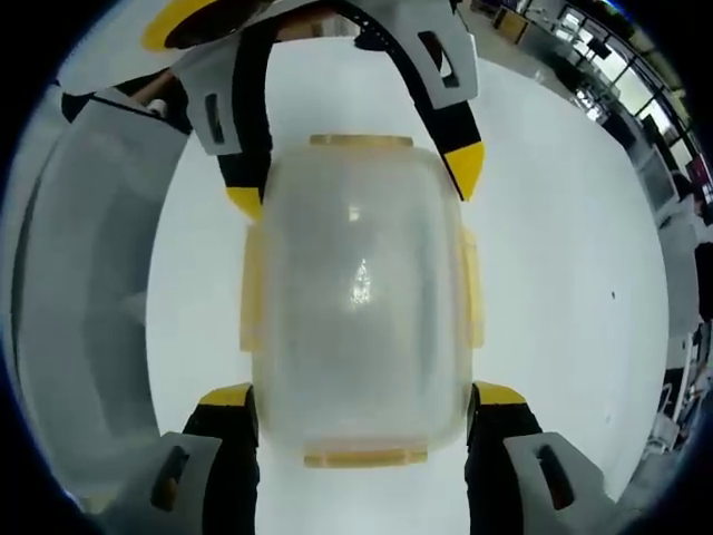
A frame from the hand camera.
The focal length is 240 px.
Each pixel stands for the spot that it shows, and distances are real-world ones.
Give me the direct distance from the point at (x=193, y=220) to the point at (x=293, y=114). About 16 centimetres.
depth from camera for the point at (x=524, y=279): About 19 centimetres.
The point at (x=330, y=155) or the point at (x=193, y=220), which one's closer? The point at (x=330, y=155).
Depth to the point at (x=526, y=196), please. About 21 centimetres.
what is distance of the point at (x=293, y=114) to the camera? About 21 centimetres.
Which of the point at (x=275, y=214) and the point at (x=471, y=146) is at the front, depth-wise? The point at (x=471, y=146).
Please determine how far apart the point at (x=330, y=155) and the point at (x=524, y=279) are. About 20 centimetres.
